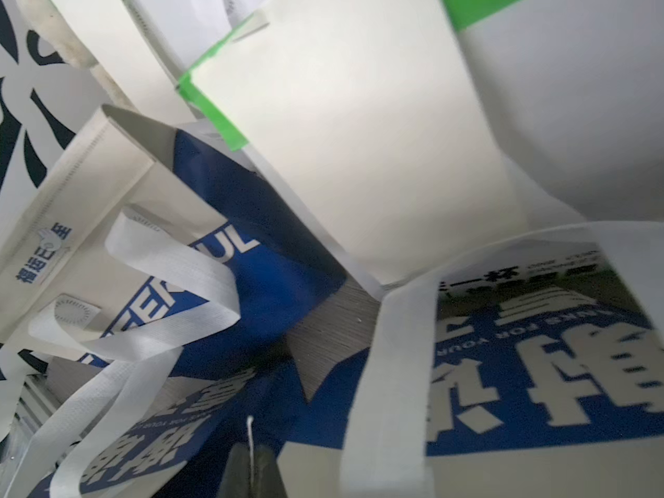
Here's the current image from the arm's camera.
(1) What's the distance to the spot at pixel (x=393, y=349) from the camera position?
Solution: 159 mm
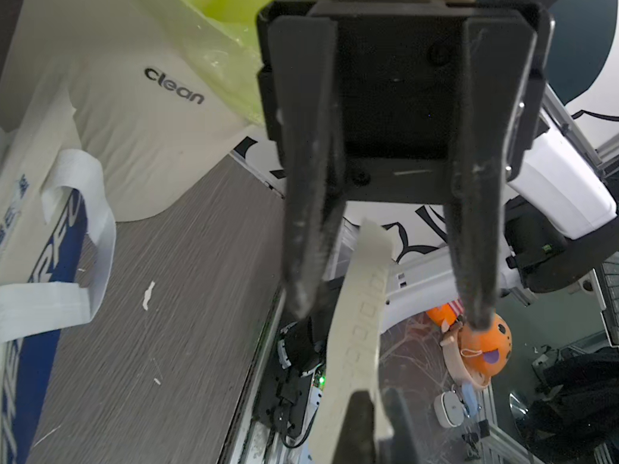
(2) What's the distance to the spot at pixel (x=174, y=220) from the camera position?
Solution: 575 mm
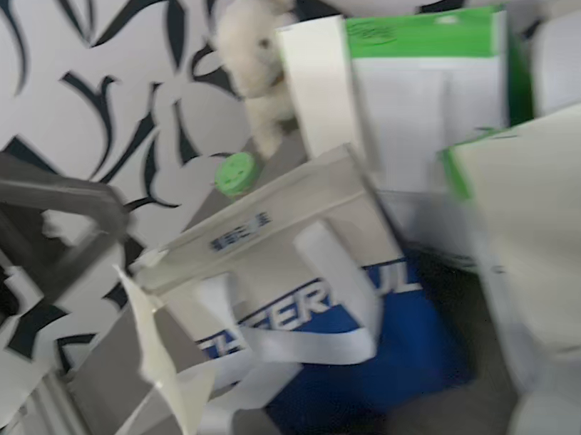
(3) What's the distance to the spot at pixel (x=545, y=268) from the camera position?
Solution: 283 mm
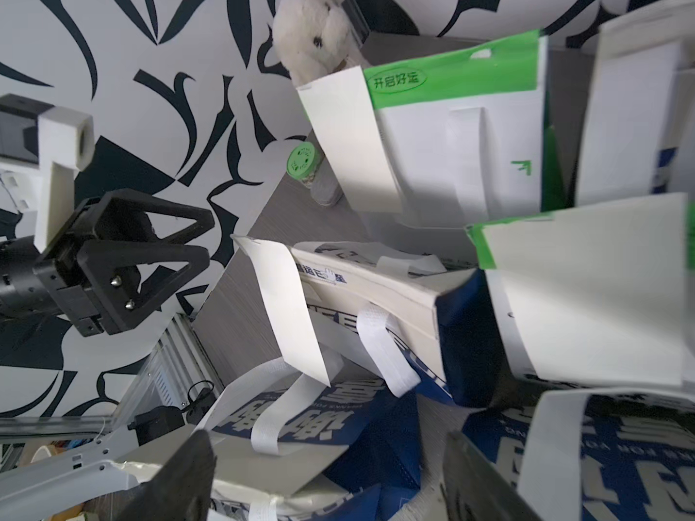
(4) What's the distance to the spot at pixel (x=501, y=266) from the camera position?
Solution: 172 mm
